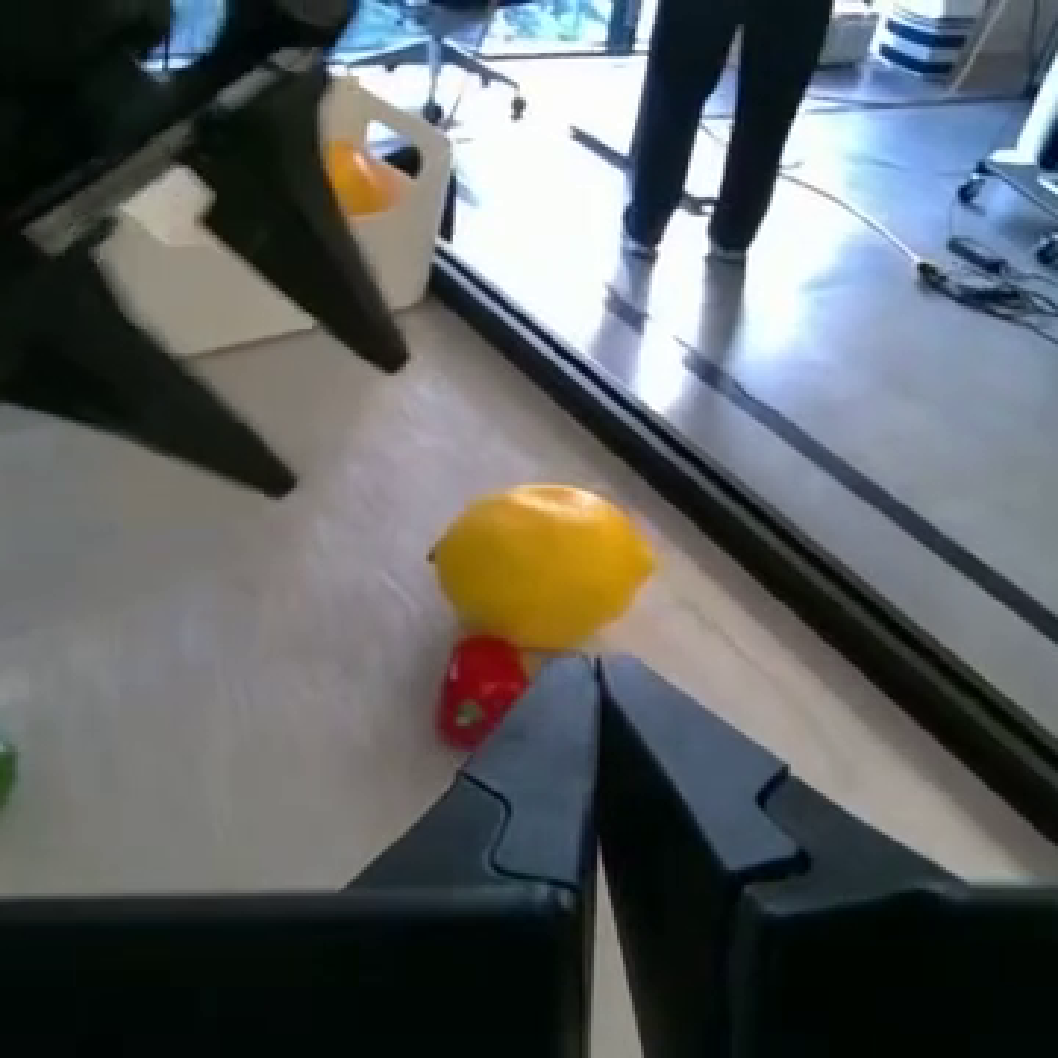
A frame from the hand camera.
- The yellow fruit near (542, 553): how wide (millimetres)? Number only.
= 62
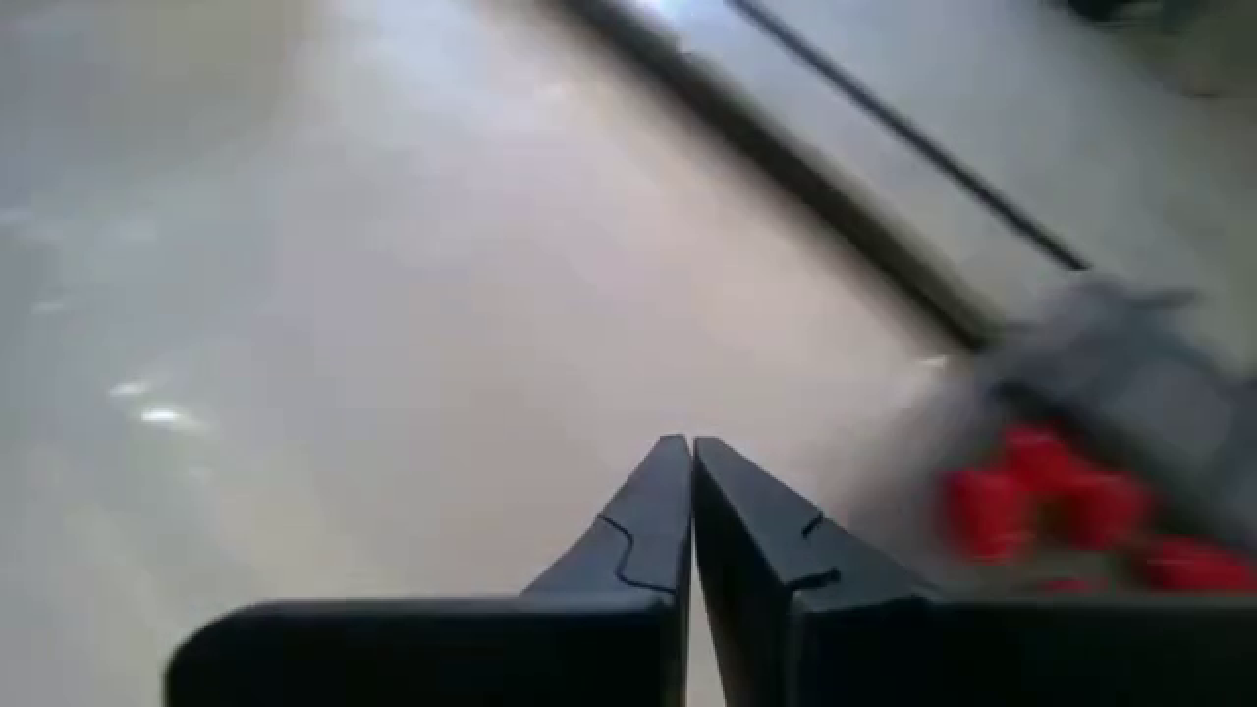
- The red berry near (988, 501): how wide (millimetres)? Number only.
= 31
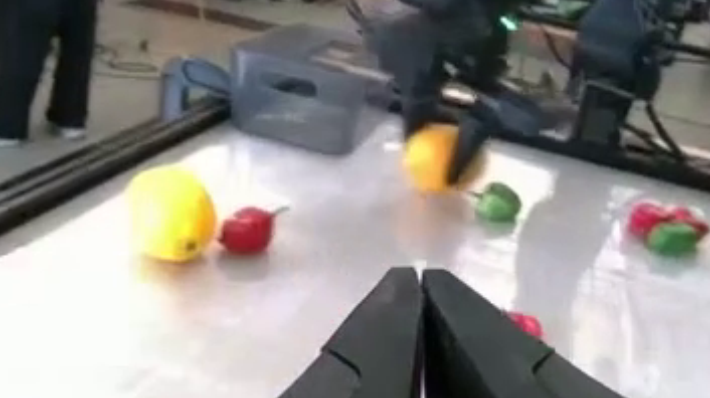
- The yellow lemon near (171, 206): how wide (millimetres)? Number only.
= 48
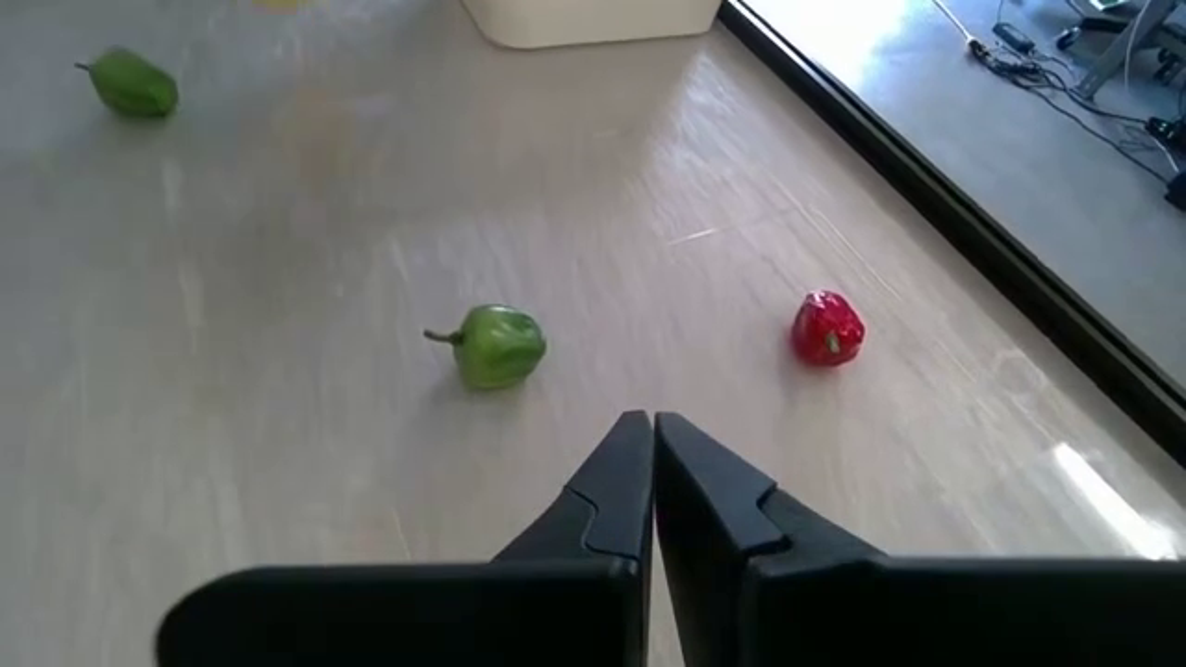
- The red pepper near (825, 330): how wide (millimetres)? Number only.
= 30
